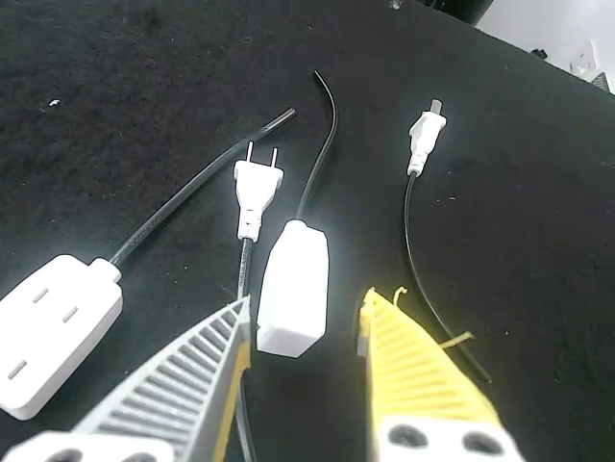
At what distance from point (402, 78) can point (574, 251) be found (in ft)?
0.519

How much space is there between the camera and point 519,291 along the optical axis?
0.797 ft

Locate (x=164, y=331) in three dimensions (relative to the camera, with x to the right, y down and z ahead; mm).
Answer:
(-53, 43, 177)

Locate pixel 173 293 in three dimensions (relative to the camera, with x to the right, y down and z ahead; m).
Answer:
(-0.052, 0.029, 0.186)

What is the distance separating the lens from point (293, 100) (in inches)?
10.39

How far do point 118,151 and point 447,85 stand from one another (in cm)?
23.3

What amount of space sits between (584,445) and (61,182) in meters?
0.272

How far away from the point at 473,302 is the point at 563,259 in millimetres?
80

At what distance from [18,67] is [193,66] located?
0.286 feet

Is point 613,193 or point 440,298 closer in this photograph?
point 440,298

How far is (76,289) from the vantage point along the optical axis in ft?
0.521

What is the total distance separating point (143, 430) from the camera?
0.254 ft

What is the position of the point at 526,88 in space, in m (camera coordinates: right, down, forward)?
(0.182, -0.109, 0.349)

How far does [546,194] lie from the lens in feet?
0.957

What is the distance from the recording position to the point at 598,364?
0.766ft

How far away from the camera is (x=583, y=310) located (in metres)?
0.250

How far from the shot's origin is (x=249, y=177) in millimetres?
212

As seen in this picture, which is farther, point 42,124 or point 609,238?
point 609,238

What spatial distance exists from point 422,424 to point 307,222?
15.4 centimetres

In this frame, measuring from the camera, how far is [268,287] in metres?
0.181

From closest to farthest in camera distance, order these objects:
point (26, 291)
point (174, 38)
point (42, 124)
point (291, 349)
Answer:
point (26, 291)
point (291, 349)
point (42, 124)
point (174, 38)

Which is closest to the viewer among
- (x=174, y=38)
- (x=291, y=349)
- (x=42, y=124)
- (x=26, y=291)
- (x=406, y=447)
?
(x=406, y=447)

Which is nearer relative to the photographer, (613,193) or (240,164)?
(240,164)
